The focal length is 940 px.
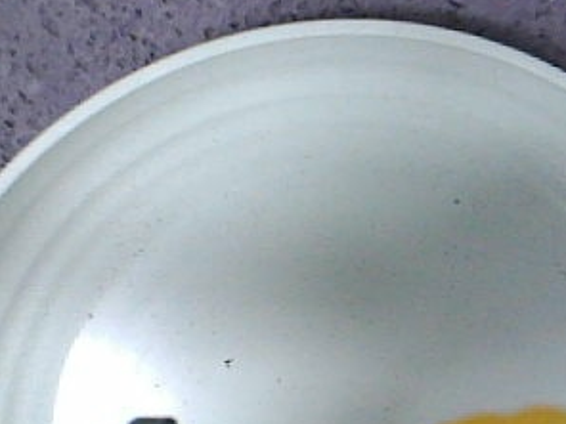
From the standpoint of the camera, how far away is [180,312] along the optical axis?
22.3 cm

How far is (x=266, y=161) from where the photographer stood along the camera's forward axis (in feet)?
0.711

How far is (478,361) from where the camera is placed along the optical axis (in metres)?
0.228

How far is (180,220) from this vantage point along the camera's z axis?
219mm

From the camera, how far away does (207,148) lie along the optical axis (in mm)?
213

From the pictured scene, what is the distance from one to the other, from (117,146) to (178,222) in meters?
0.023

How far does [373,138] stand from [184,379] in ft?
0.236

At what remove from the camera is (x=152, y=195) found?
0.705ft

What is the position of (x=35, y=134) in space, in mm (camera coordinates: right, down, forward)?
(-57, -18, 227)

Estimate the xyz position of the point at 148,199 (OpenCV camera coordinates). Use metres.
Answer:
(-0.030, -0.003, 0.215)

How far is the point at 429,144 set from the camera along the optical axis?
0.704ft

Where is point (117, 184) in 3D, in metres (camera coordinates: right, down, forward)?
(-0.036, -0.006, 0.211)

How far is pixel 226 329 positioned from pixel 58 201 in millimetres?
49

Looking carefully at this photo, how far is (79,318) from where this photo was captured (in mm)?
219

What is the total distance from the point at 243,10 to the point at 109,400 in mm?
96

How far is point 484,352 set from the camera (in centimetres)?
22.8

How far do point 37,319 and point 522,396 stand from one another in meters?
0.116

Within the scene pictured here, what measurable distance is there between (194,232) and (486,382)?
0.263ft
